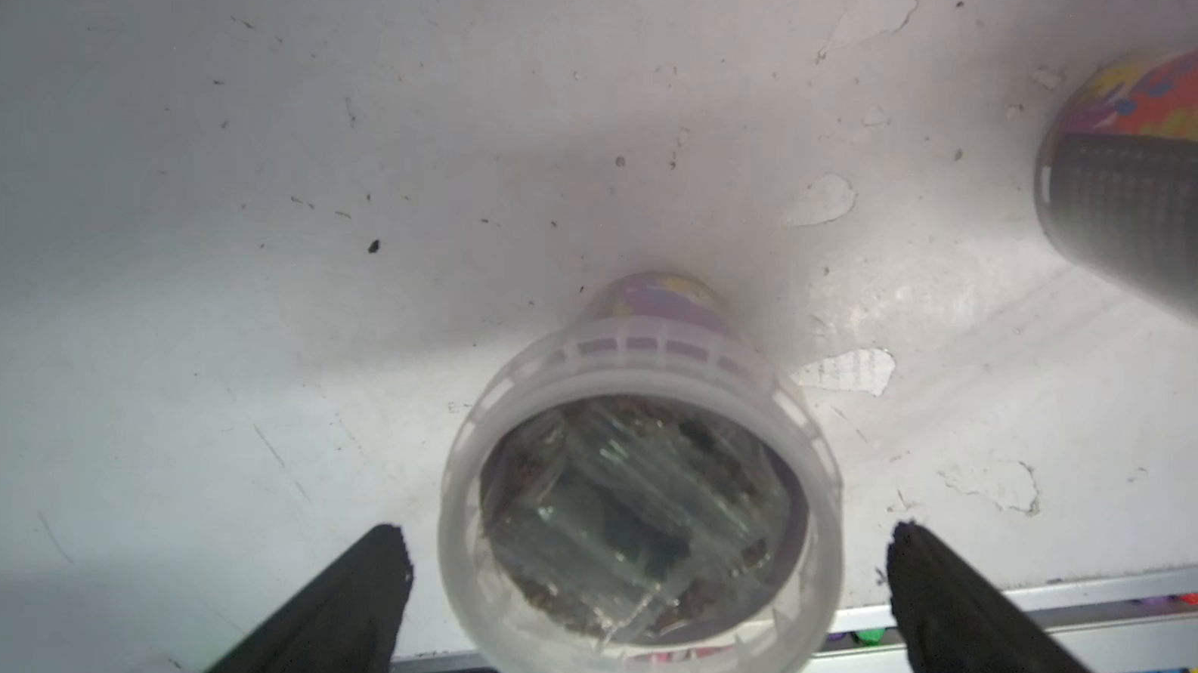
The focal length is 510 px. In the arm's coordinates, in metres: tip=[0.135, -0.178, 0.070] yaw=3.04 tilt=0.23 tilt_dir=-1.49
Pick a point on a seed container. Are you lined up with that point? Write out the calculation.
Seed container: pixel (640, 509)
Where the gripper would land: (654, 554)
Offset right in the image ~ -0.002 m
Offset up in the image ~ 0.013 m
Image right, in the arm's axes = (cos(yaw), sin(yaw)) = (cos(3.04), sin(3.04)) = (-0.995, 0.101)
Image up, in the arm's axes = (-sin(yaw), cos(yaw)) = (-0.101, -0.995)
Move = offset right * image right + offset up * image up = -0.002 * (-0.995, 0.101) + 0.013 * (-0.101, -0.995) = (0.001, -0.013) m
Target = tip + move = (0.135, -0.178) + (0.001, -0.013) = (0.136, -0.191) m
Distance to move = sqrt(0.001**2 + (-0.013)**2) = 0.013 m
Lined up (within 0.02 m)? 0.013 < 0.02, so yes
